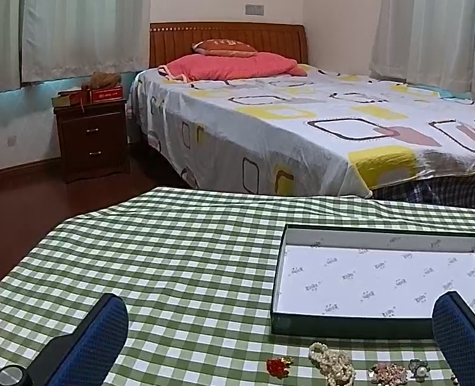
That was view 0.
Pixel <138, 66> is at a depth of 2.3 m.
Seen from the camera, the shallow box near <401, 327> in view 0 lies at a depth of 0.4 m.
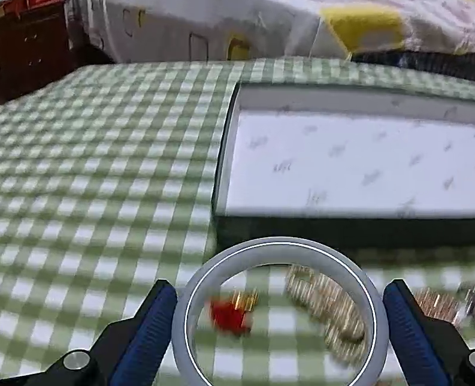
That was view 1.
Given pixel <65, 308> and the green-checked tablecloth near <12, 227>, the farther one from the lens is the green-checked tablecloth near <12, 227>.
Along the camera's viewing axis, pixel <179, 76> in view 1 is 0.5 m out.
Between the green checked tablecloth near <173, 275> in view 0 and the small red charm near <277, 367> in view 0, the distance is 0.2 m.
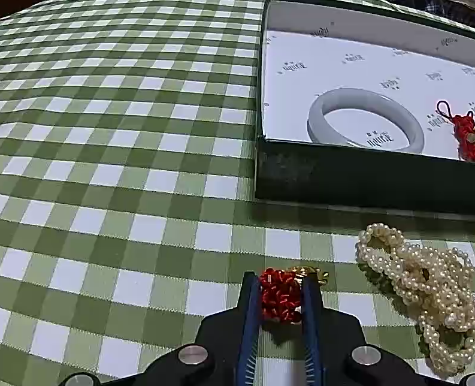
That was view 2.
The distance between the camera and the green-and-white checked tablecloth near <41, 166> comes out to 0.2 m.
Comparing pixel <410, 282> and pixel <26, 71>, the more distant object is pixel <26, 71>.
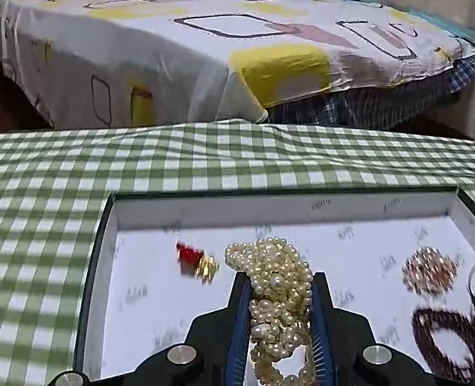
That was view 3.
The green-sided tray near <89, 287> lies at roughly 0.2 m from the camera.
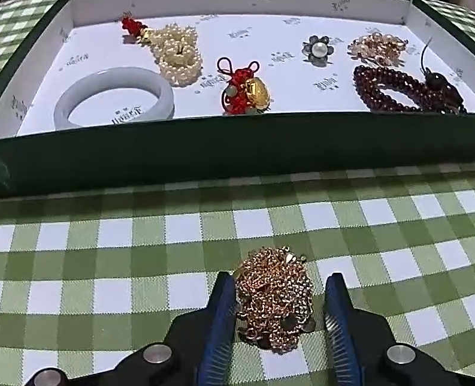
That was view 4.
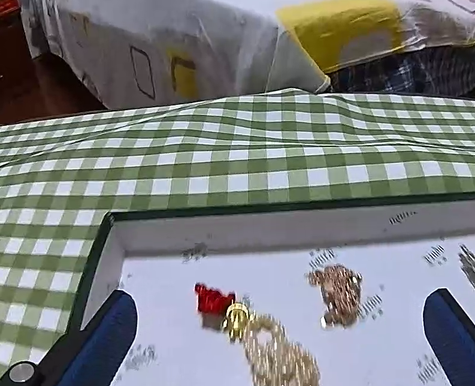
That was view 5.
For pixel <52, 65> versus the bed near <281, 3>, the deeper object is pixel <52, 65>.
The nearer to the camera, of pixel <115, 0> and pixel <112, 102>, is pixel <115, 0>.
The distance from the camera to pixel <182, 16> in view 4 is 0.3 m.
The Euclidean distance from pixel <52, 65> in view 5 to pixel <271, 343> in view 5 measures 2.2 m.
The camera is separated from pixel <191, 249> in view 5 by 0.2 m.
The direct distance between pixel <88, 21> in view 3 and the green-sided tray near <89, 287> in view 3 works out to 0.8 m.
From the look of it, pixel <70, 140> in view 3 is 0.5 m from the camera.
